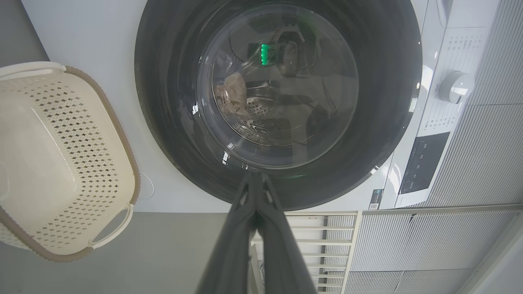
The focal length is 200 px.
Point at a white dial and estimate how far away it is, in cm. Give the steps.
Position in the image: (456, 88)
Edge pixels: (451, 102), (461, 72)
Span in pixels = √((461 - 451)² + (102 - 72)²) = 32 px
Physical span ≈ 5.2 cm
Depth = focal length × physical span / span in pixels = 200 × 5.2 / 32 = 32.5 cm
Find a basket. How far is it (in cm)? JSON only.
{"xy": [70, 176], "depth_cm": 41.4}
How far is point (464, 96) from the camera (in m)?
0.335
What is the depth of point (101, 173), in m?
0.426
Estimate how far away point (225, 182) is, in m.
0.404
